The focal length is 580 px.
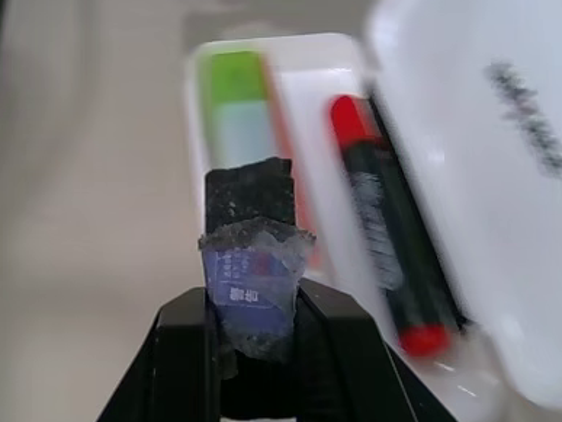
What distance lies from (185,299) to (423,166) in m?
0.183

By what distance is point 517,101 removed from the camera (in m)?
0.214

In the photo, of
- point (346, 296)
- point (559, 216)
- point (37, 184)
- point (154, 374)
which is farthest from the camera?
point (37, 184)

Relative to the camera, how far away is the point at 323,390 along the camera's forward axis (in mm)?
73

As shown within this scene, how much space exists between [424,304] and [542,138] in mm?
67

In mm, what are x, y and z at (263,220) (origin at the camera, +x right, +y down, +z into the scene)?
(-3, 2, 94)

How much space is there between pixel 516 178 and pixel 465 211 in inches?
1.01

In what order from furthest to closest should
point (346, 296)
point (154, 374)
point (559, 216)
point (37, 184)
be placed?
point (37, 184), point (559, 216), point (346, 296), point (154, 374)

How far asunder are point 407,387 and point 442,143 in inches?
7.46

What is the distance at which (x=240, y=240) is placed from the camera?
0.088 meters

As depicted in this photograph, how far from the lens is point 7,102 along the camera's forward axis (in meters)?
0.280

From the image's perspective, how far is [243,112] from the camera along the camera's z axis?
0.860ft

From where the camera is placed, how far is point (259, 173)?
10.5cm

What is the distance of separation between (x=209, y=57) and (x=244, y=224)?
212 millimetres

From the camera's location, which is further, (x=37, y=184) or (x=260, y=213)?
(x=37, y=184)

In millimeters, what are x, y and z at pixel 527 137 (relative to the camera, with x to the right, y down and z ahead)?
(83, -24, 208)

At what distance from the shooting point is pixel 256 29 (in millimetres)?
324

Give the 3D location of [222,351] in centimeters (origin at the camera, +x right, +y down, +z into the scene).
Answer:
(-0.9, 2.2, 8.6)

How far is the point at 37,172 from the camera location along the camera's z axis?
25.4 centimetres

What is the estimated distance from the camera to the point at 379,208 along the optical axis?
236 millimetres

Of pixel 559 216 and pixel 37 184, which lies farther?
pixel 37 184

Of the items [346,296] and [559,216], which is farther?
[559,216]
